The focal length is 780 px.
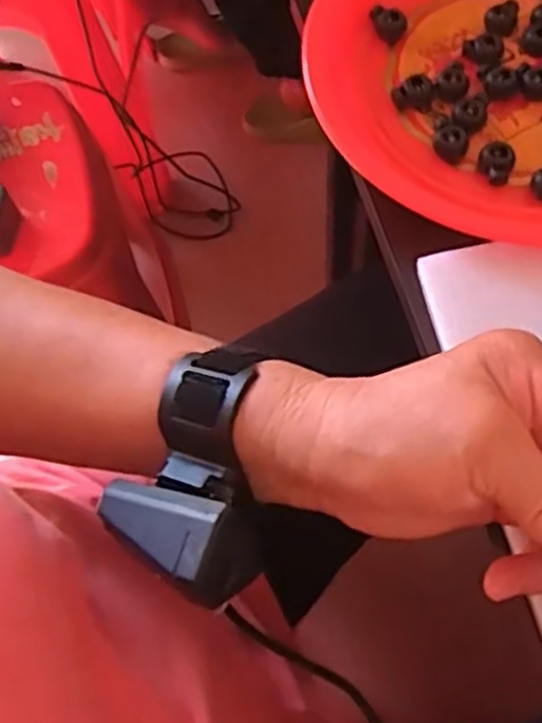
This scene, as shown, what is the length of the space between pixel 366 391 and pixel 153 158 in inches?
35.67

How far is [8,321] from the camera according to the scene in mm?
355

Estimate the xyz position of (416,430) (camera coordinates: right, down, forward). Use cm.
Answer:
(4.9, 2.1, 26.7)

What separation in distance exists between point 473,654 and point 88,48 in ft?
2.590

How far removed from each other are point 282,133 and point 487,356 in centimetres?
103.9

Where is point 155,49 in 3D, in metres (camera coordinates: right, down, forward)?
(-0.208, -0.566, 1.339)

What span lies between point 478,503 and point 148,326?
161 millimetres

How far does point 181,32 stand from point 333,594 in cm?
101.0

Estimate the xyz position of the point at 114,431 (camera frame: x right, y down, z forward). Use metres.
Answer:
(-0.066, 0.027, 0.337)

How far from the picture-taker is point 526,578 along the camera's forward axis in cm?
29.4

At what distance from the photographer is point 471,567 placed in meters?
0.723

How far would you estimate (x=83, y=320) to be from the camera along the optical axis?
354mm

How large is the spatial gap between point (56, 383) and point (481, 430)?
0.181 meters

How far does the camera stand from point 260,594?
1.603ft

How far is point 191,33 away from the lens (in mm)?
1325

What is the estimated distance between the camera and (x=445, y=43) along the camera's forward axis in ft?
1.378

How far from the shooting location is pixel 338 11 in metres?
0.412

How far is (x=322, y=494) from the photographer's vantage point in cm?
29.8
